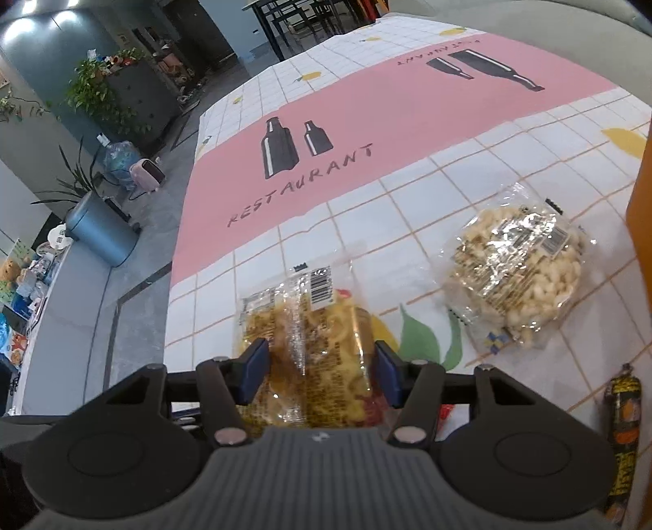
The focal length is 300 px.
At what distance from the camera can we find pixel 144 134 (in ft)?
7.185

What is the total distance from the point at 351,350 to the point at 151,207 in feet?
6.024

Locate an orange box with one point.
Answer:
(642, 245)

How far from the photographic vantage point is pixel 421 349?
15.6 cm

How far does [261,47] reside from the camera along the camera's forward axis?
10.940ft

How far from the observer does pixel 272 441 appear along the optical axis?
0.053 metres

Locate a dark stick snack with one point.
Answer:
(622,428)

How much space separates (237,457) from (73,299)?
62.96 inches

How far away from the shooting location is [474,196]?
7.64 inches

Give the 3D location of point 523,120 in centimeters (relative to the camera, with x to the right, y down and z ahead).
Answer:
(18.8, -14.4, 21.1)

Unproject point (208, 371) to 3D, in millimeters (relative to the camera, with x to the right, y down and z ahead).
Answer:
(-34, 29, 84)

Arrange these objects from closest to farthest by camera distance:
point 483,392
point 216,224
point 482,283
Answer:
point 483,392 → point 482,283 → point 216,224

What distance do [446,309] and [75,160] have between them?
228.9 cm

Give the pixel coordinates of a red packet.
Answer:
(446,412)

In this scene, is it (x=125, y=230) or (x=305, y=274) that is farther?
(x=125, y=230)

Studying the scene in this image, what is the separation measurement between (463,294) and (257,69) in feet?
11.393

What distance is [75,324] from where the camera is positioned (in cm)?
107.4

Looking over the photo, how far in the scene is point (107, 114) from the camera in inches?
73.01

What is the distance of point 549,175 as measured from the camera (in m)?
0.173

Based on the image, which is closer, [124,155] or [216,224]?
[216,224]
